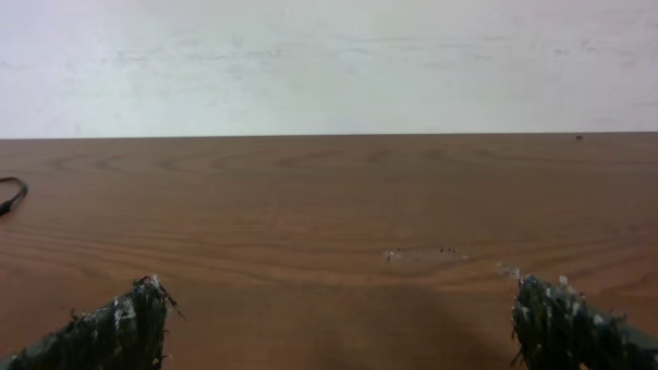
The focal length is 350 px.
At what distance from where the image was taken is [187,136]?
0.649m

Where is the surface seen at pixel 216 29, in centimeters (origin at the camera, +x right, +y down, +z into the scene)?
(-17.8, -24.5, 55.6)

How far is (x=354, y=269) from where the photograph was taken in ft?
1.116

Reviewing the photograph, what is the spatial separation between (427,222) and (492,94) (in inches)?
11.47

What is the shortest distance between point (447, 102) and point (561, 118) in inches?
7.38

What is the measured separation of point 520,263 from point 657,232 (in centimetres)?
16.2

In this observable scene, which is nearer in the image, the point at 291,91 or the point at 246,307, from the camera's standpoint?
the point at 246,307

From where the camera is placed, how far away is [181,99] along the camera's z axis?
0.616 metres

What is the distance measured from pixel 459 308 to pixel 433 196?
173 millimetres

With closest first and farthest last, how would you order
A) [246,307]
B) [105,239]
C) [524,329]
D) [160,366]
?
[524,329], [160,366], [246,307], [105,239]

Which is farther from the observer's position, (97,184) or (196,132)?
(196,132)

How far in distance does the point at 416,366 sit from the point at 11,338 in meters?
0.330

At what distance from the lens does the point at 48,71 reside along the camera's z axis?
617 mm

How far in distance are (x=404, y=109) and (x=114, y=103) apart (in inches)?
20.17

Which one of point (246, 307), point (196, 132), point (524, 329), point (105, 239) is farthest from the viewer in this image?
point (196, 132)

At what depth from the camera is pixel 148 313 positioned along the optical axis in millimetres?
88

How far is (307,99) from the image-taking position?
0.593 metres

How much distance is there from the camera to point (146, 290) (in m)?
0.088

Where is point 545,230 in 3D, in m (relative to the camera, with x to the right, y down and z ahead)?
(0.231, 0.048, 0.373)

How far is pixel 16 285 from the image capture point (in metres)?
0.347

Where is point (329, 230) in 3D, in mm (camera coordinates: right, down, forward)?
(1, 50, 394)

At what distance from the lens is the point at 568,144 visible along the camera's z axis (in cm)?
54.5

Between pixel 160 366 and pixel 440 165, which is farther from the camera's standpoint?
pixel 440 165
